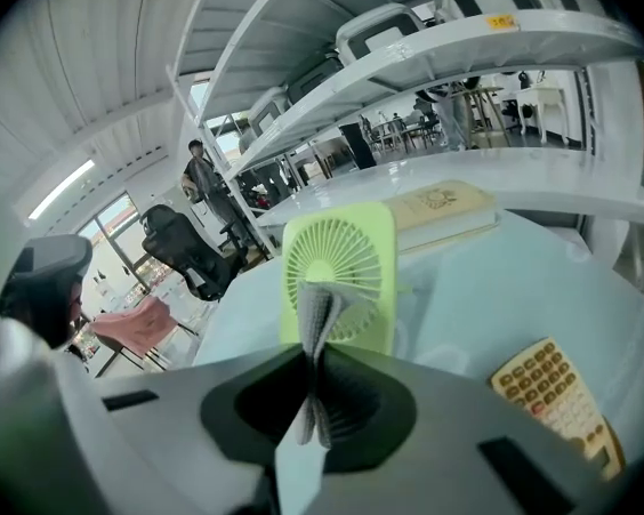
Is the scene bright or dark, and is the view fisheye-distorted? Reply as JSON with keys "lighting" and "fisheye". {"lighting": "bright", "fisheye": true}
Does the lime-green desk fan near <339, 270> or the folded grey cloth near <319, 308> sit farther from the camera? the lime-green desk fan
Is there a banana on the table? No, no banana there.
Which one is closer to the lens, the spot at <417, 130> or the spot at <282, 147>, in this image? the spot at <282, 147>
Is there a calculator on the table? Yes, a calculator is on the table at the right.
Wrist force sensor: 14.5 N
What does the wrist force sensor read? The wrist force sensor reads 14.5 N.
